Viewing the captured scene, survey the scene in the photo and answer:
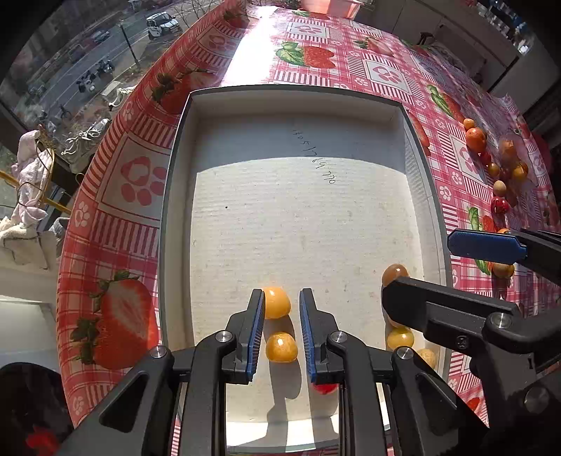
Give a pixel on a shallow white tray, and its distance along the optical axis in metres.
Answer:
[301,112], 0.184 metres

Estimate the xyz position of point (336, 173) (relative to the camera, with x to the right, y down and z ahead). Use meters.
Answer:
(0.046, -0.056, 0.174)

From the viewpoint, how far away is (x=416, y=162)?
0.534ft

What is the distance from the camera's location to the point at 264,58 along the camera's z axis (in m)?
0.217

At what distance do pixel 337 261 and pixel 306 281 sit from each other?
0.028 m

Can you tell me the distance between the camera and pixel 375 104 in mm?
171

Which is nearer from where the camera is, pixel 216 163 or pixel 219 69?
pixel 216 163

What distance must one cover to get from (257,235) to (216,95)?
0.132m

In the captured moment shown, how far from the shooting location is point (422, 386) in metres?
0.047

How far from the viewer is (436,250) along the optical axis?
14.6cm

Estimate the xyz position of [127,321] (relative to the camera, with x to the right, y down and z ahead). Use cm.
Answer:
(-12.4, 6.6, 13.2)

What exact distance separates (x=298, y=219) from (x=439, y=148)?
0.216 meters

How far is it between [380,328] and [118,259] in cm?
21.6

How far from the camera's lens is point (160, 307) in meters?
0.114

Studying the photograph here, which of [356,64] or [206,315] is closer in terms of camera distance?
[206,315]

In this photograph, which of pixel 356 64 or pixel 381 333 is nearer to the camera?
pixel 381 333

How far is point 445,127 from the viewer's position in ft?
0.710

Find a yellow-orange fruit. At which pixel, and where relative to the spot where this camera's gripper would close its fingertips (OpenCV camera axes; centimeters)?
(276, 302), offset (-0.3, 0.4, 0.1)

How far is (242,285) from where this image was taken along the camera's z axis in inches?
5.94
